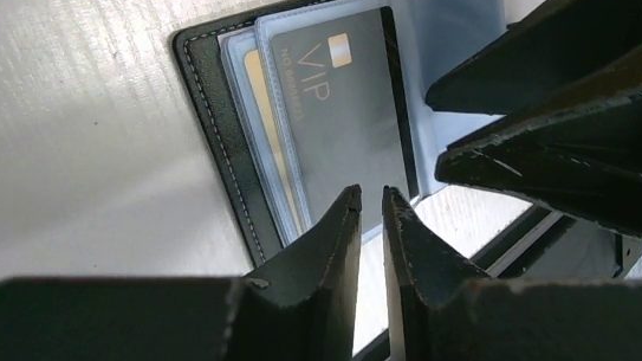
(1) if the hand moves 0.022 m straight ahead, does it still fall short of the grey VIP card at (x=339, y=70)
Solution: yes
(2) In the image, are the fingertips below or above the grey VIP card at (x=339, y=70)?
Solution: below
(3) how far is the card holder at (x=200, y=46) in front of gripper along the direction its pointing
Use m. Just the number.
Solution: 0.030
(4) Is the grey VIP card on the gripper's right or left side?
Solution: left
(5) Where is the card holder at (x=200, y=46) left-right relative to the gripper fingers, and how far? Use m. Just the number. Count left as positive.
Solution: 0.051
